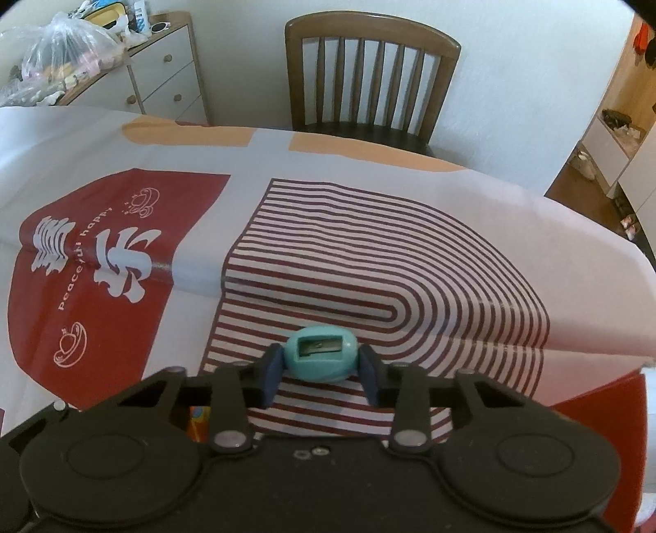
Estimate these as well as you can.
depth of the teal pencil sharpener at (320,353) (m) = 0.137
depth of the table at (286,197) (m) = 0.229
depth at the wooden chair at (376,79) (m) = 0.725
extra depth of the spot at (448,42) over the spot at (189,125) (m) = 0.256
the white drawer cabinet at (163,78) z-depth (m) = 0.607
camera-to-spot at (331,46) distance (m) = 0.644
the spot at (543,210) range from camera (m) = 0.240
Euclidean distance the wooden chair at (376,79) to the spot at (221,327) (m) = 0.841
